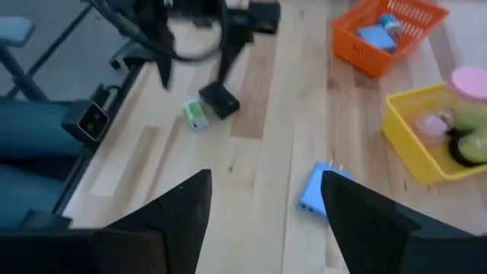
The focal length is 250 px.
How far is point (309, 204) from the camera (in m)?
0.266
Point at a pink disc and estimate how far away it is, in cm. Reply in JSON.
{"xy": [469, 76], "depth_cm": 24.9}
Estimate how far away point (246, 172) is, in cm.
31.9
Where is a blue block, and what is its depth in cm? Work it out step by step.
Location: (374, 35)
Endpoints: (363, 27), (396, 46)
Size in the image = √((396 - 363)² + (46 - 27)²) = 38 px
Actual size ≈ 6.2 cm
Depth = focal length × actual size / size in the image = 250 × 6.2 / 38 = 40.8 cm
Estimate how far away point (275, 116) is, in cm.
36.4
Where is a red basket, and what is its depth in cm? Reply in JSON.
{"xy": [420, 15], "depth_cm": 40.4}
